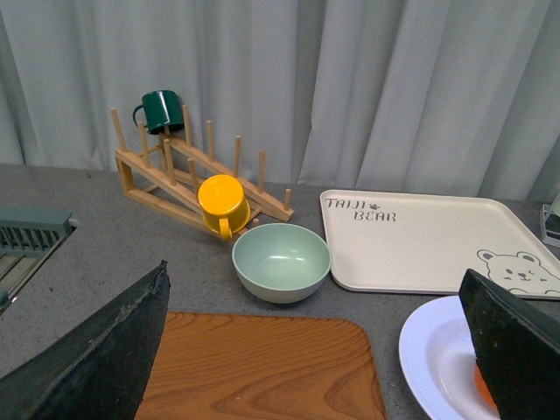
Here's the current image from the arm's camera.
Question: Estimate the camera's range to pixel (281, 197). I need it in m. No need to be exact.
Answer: 0.72

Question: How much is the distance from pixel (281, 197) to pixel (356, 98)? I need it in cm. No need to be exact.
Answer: 24

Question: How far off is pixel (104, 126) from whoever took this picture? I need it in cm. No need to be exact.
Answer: 73

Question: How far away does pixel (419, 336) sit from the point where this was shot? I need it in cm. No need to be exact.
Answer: 41

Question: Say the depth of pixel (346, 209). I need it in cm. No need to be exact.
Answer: 70

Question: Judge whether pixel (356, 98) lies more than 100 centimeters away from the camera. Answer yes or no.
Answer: No.

